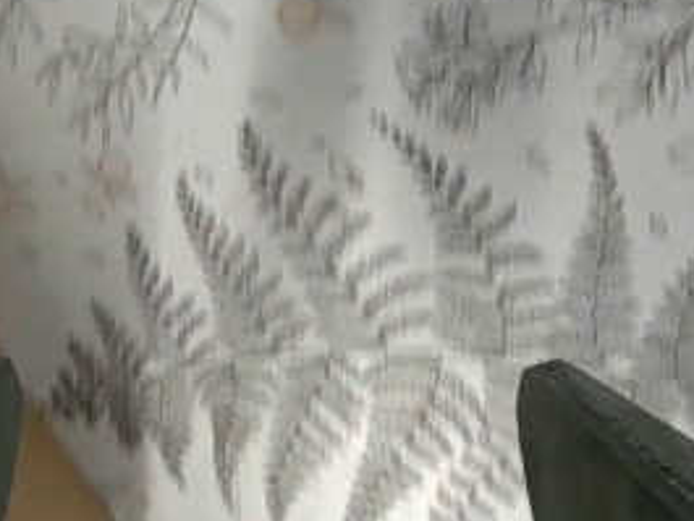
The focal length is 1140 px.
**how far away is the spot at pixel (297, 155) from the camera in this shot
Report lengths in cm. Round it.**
About 24 cm

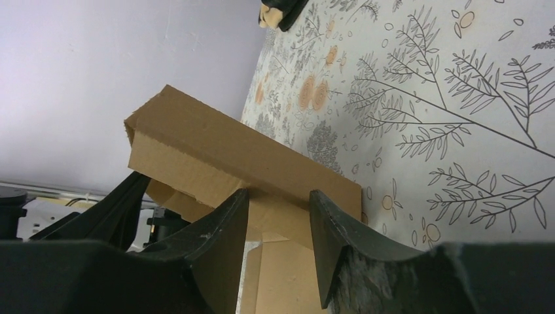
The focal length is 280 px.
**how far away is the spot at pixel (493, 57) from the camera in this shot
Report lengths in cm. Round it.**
About 11 cm

